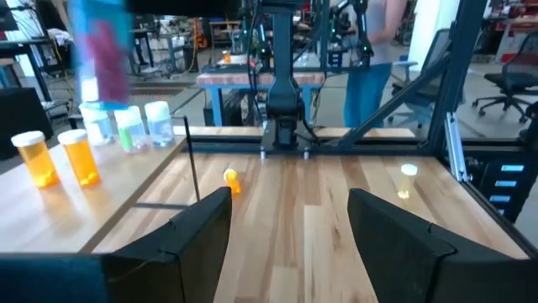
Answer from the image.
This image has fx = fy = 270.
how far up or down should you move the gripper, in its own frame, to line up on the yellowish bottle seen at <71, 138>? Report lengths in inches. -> 1.2 inches down
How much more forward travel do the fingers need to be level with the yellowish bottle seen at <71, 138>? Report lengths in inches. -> ~7.4 inches
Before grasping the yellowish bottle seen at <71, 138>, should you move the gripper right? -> no
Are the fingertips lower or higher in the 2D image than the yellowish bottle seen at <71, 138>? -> lower
